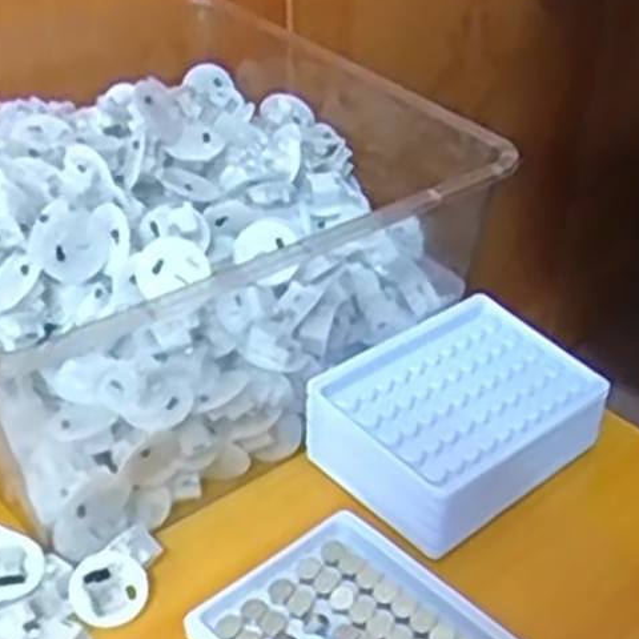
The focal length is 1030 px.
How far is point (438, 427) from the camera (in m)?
0.517
